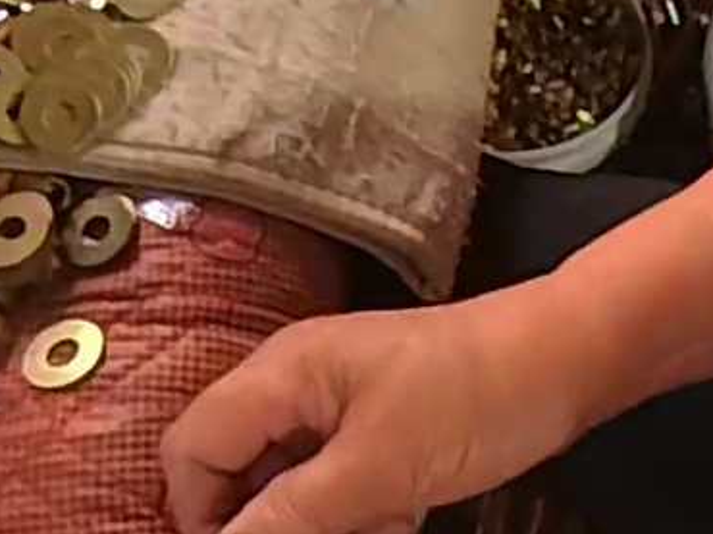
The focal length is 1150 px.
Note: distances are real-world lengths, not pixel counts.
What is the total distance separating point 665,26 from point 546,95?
25.5cm

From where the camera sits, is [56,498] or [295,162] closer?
[56,498]

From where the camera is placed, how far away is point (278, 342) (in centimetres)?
31.7

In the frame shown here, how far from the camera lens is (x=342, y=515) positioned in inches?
11.85

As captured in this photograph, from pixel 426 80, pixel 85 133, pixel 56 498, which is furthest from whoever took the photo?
pixel 426 80

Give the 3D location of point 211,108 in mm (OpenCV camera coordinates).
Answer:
(-50, -55, 403)

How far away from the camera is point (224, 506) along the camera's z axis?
1.041 feet

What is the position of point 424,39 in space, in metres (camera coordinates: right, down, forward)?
(0.027, -0.089, 0.448)

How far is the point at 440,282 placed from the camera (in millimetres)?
431

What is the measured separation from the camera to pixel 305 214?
1.320 feet

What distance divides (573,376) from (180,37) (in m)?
0.198

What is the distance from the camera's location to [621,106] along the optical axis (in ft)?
2.498

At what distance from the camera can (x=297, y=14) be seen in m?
0.418

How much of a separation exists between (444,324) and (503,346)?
0.020 m

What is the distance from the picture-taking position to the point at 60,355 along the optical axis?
0.378 meters

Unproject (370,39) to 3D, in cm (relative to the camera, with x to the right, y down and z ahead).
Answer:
(0.5, -8.4, 42.5)

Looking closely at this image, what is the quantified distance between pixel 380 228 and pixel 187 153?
0.234 feet

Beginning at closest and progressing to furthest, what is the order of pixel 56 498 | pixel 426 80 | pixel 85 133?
pixel 56 498, pixel 85 133, pixel 426 80

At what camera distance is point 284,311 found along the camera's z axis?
1.295 ft

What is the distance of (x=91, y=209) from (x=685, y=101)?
66.2 cm

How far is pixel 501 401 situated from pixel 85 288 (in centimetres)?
15.5
